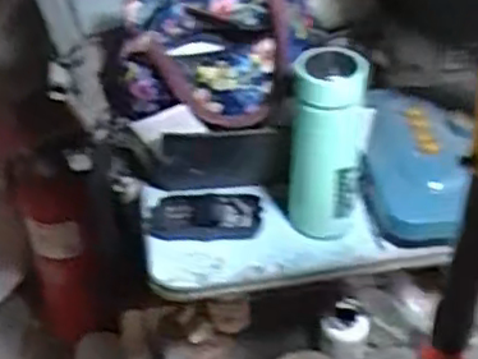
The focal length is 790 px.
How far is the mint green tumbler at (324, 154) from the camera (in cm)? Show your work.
Endpoints: (332, 45), (326, 240)
Real size ≈ 19.4 cm
Size in pixels = √((332 - 326)² + (240 - 45)²) = 195 px
Depth = focal length × real size / size in pixels = 790 × 19.4 / 195 = 78.6 cm
